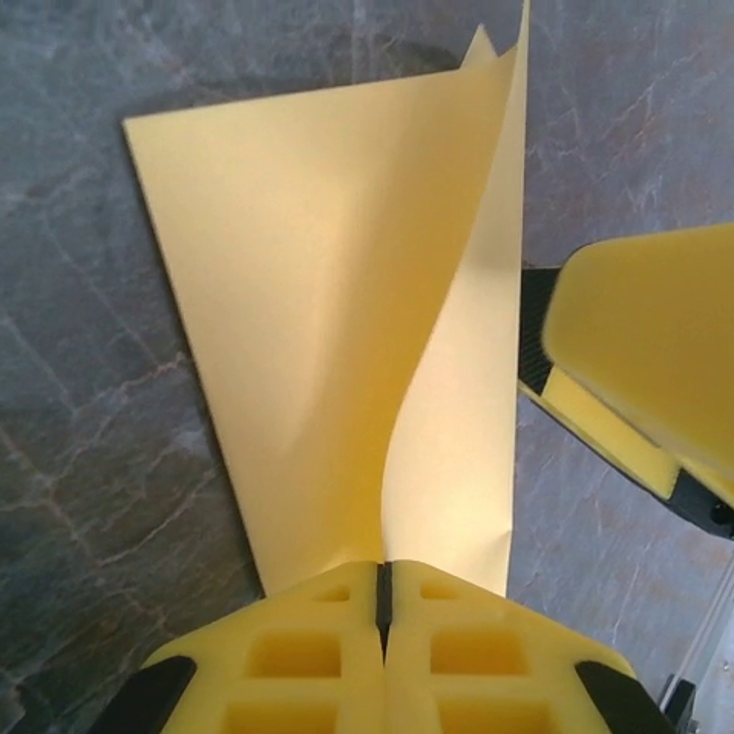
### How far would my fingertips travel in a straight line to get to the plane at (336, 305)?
1.8 in

